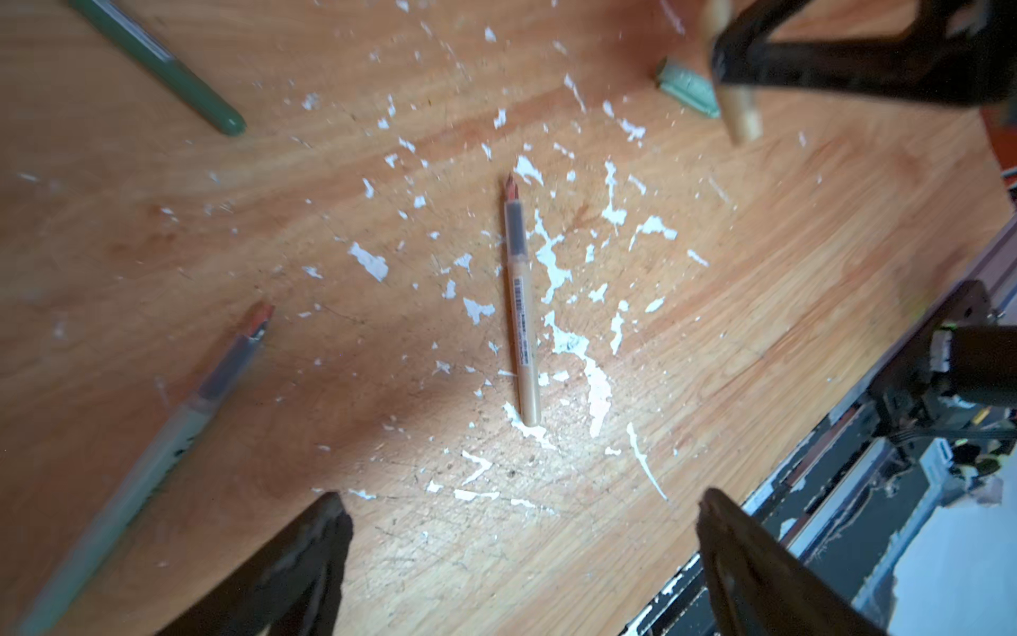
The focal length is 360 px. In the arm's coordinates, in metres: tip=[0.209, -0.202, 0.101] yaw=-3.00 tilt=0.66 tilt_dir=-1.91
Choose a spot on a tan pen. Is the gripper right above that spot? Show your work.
Tan pen: at (520, 285)
Spot straight below the gripper: (453, 435)
Offset right in the picture: about 0.032 m
Offset up in the picture: about 0.070 m
Picture right, in the arm's axes = (cos(yaw), sin(yaw)) = (cos(-3.00), sin(-3.00)) = (-0.990, -0.141)
Picture up, in the arm's axes = (-sin(yaw), cos(yaw)) = (0.141, -0.990)
Move = offset right * picture right + offset up * picture up = 0.032 * (-0.990, -0.141) + 0.070 * (0.141, -0.990) = (-0.022, -0.074) m
New position = tip + move = (0.209, -0.202) + (-0.022, -0.074) = (0.187, -0.276) m
Distance to move = sqrt((-0.022)^2 + (-0.074)^2) = 0.077 m
Lined up (within 0.02 m)? 0.077 >= 0.02, so no
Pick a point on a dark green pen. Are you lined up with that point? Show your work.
Dark green pen: at (160, 56)
Spot straight below the gripper: (453, 435)
Offset right in the picture: about -0.120 m
Offset up in the picture: about 0.148 m
Picture right, in the arm's axes = (cos(yaw), sin(yaw)) = (cos(-3.00), sin(-3.00)) = (-0.990, -0.141)
Picture up, in the arm's axes = (-sin(yaw), cos(yaw)) = (0.141, -0.990)
Move = offset right * picture right + offset up * picture up = -0.120 * (-0.990, -0.141) + 0.148 * (0.141, -0.990) = (0.140, -0.130) m
New position = tip + move = (0.209, -0.202) + (0.140, -0.130) = (0.349, -0.332) m
Distance to move = sqrt(0.140^2 + (-0.130)^2) = 0.191 m
Lined up (within 0.02 m)? 0.191 >= 0.02, so no
